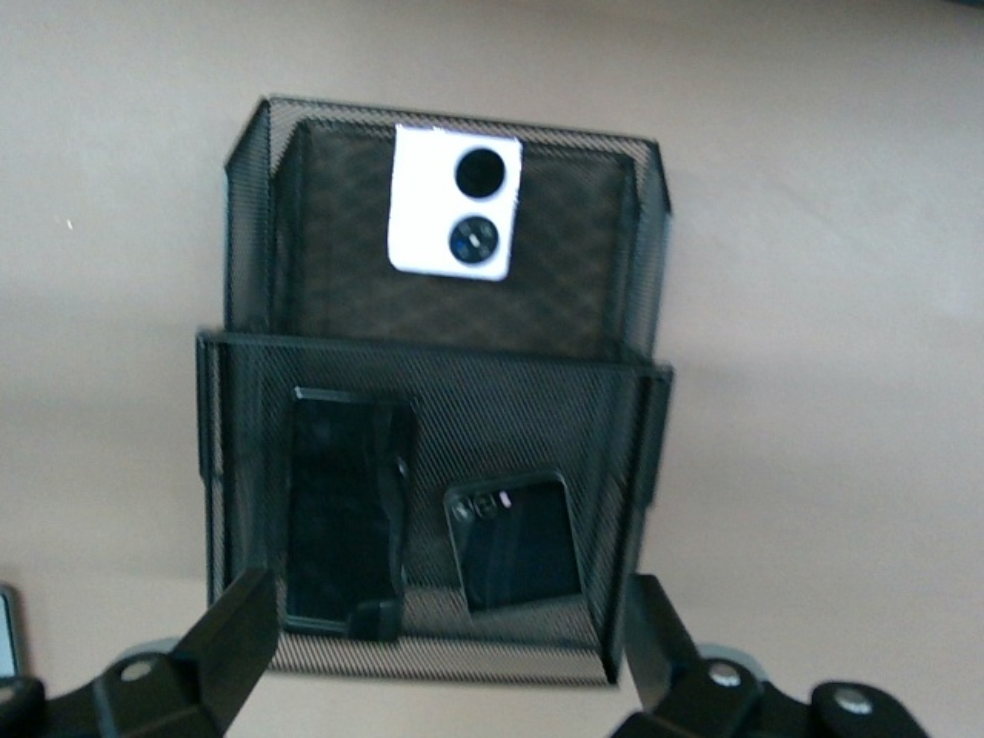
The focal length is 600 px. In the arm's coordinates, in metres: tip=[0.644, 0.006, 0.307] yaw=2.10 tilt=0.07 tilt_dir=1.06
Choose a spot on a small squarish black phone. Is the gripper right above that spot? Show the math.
Small squarish black phone: at (515, 541)
Going straight down, the gripper lands at: (463, 376)
Gap right in the image ≈ 0.029 m
Gap up in the image ≈ -0.073 m
Image right, in the arm's axes = (cos(yaw), sin(yaw)) = (cos(2.10), sin(2.10)) = (-0.505, 0.863)
Image up, in the arm's axes = (-sin(yaw), cos(yaw)) = (-0.863, -0.505)
Move = gap right × image right + gap up × image up = 0.029 × (-0.505, 0.863) + (-0.073) × (-0.863, -0.505) = (0.048, 0.062) m
Target = tip + move = (0.644, 0.006) + (0.048, 0.062) = (0.692, 0.068) m
Length of the move = √(0.048² + 0.062²) = 0.078 m
Lined up (within 0.02 m)? 0.078 ≥ 0.02, so no
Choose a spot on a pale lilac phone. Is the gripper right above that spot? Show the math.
Pale lilac phone: at (457, 202)
Going straight down, the gripper lands at: (463, 376)
Gap right in the image ≈ -0.001 m
Gap up in the image ≈ 0.126 m
Image right, in the arm's axes = (cos(yaw), sin(yaw)) = (cos(2.10), sin(2.10)) = (-0.505, 0.863)
Image up, in the arm's axes = (-sin(yaw), cos(yaw)) = (-0.863, -0.505)
Move = gap right × image right + gap up × image up = -0.001 × (-0.505, 0.863) + 0.126 × (-0.863, -0.505) = (-0.108, -0.064) m
Target = tip + move = (0.644, 0.006) + (-0.108, -0.064) = (0.536, -0.058) m
Length of the move = √((-0.108)² + (-0.064)²) = 0.126 m
Lined up (within 0.02 m)? 0.126 ≥ 0.02, so no
